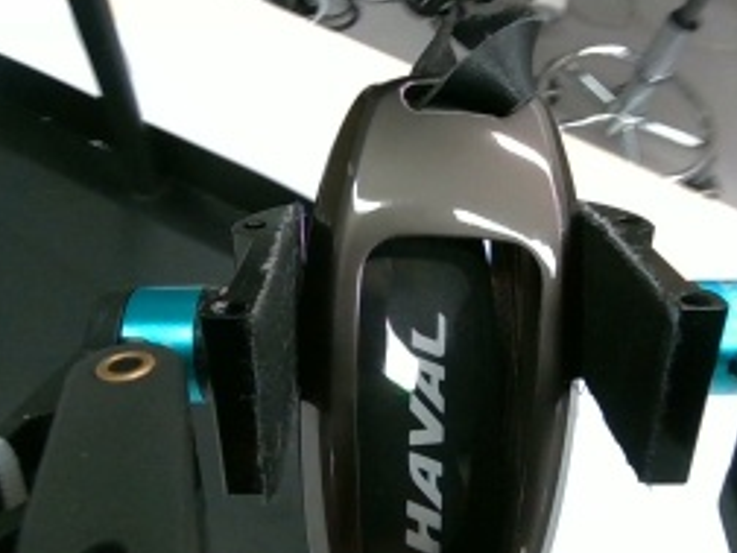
Prompt: Is the spot at x=109, y=185 more in the foreground than the spot at x=431, y=273? Reply YES or NO.
Response: NO

Prompt: Please compute the straight-line distance between the spot at x=367, y=188 and the spot at x=639, y=100. [cm] Tell me briefly.
Response: Around 120 cm.

Prompt: How far apart are the spot at x=358, y=431 and the spot at x=586, y=42 in real space, point to point in cm? Tell me briefly.
Response: Somewhere around 153 cm.

Prompt: Estimate how far from the lens the spot at x=639, y=100 is. [cm] Tell me briefly.
Response: Estimated at 114 cm.

Prompt: Is distance camera to the spot at x=410, y=267 smaller than 20 cm? Reply YES or NO.
Response: YES

